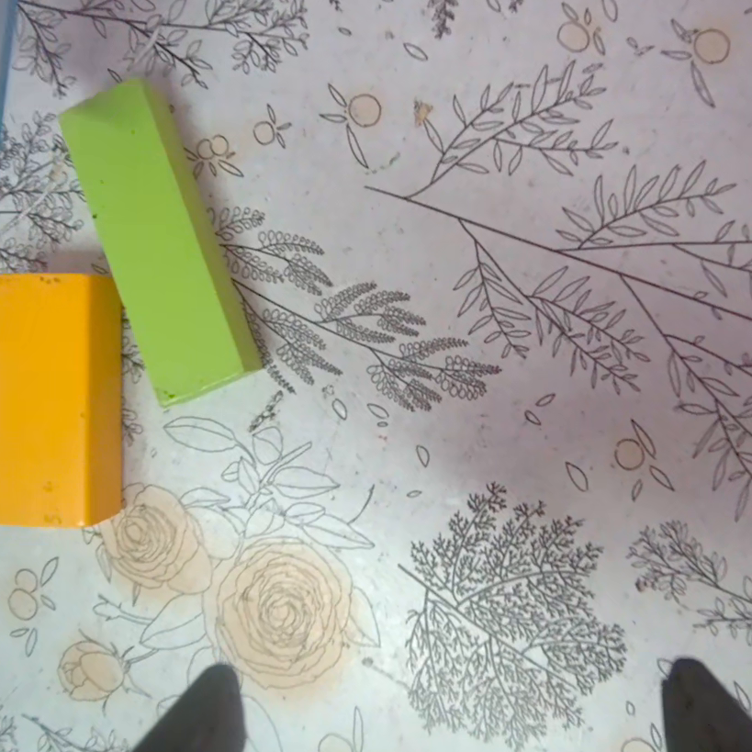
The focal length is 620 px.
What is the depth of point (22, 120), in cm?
17.2
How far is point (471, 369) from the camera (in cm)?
16.1
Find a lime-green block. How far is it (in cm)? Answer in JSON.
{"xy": [120, 131], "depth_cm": 15.5}
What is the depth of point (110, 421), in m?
0.165
